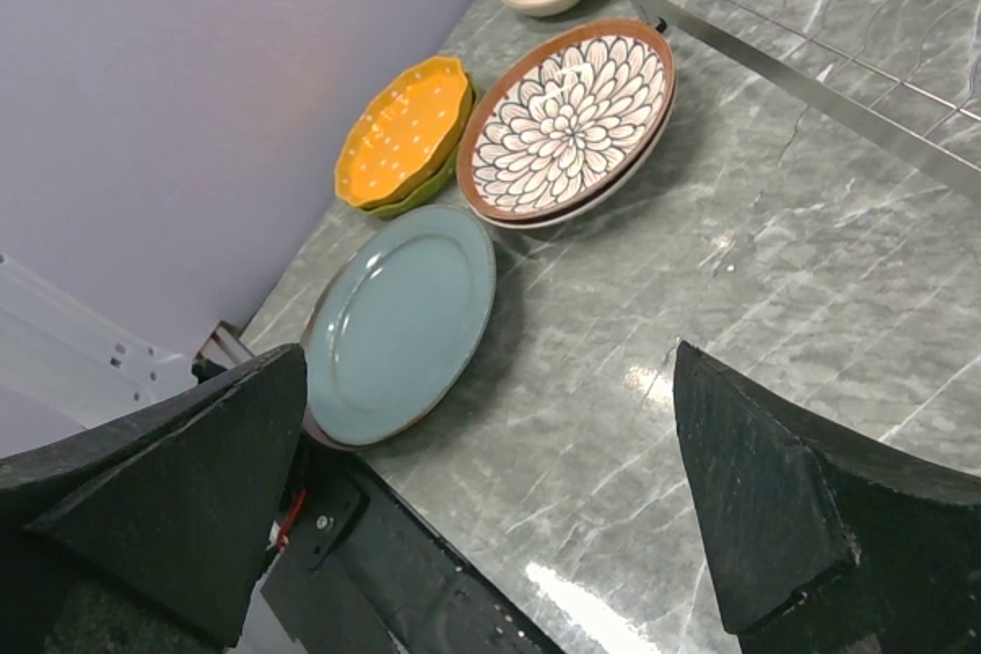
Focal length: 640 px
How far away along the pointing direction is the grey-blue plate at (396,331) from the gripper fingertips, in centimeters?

around 24.3 centimetres

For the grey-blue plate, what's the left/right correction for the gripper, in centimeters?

9.5 centimetres to the left

